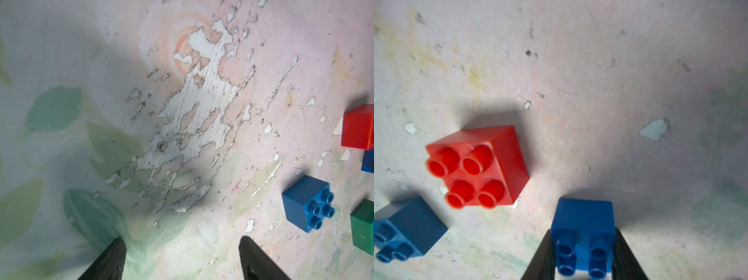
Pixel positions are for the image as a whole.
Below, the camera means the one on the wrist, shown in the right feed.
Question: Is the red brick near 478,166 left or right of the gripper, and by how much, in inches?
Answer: left: 1.8

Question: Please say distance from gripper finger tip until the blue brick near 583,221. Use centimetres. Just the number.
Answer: 2.0

